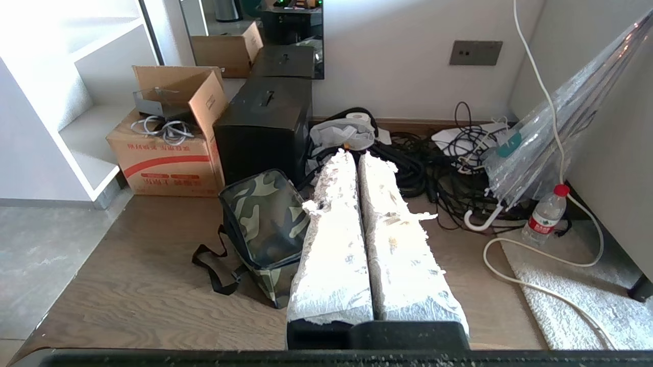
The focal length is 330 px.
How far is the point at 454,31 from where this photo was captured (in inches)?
46.04

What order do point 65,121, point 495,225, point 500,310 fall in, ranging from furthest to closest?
point 65,121, point 495,225, point 500,310

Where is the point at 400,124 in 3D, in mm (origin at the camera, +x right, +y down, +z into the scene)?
(309, -264, 1409)

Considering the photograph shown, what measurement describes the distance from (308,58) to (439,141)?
0.593m

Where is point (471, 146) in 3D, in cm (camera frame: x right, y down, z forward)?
(53.1, -14.6, 121.8)

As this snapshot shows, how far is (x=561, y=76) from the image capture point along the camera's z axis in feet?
3.371

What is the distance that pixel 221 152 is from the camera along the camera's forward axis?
1.066 m

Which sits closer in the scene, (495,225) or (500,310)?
(500,310)

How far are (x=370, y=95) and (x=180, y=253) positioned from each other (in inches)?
35.72

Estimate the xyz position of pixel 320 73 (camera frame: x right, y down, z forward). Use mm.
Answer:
(-31, -437, 1273)

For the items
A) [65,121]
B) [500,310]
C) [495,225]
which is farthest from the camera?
[65,121]

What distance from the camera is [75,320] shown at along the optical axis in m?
0.794

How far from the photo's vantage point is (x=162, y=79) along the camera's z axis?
3.666 feet

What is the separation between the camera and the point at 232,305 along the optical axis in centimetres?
82.7

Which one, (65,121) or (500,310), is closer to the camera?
(500,310)

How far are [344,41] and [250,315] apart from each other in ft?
3.169

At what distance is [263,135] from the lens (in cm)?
100.9

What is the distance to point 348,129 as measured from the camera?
118.2 cm

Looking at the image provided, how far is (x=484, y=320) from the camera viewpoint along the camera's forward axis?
31.30 inches

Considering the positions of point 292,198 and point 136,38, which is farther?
point 136,38

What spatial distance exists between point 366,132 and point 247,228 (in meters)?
0.644

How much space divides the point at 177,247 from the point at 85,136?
0.614 metres

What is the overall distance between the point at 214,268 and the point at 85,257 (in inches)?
15.05
